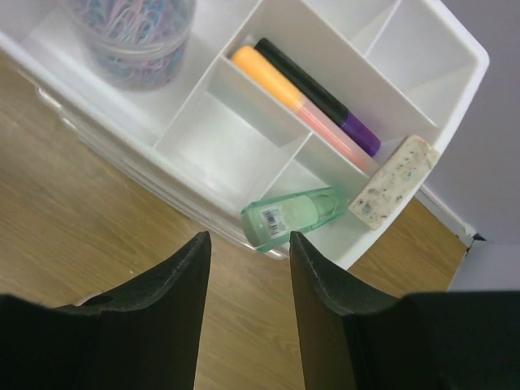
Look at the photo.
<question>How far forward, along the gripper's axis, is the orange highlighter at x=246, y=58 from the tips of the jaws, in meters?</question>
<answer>Close to 0.083 m.</answer>
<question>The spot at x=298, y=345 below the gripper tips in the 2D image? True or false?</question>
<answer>True.</answer>
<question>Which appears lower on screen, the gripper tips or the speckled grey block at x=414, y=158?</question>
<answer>In the photo, the gripper tips appear lower than the speckled grey block at x=414, y=158.</answer>
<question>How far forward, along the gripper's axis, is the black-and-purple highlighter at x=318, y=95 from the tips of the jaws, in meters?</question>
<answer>Close to 0.098 m.</answer>
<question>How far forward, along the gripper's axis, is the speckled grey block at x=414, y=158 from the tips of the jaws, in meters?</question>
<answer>Close to 0.042 m.</answer>
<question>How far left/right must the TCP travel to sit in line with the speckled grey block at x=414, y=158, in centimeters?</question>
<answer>That's 8.7 cm right.</answer>
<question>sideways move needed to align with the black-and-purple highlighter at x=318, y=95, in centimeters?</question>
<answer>4.3 cm right, approximately.</answer>
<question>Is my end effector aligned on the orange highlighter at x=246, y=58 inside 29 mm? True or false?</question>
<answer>False</answer>
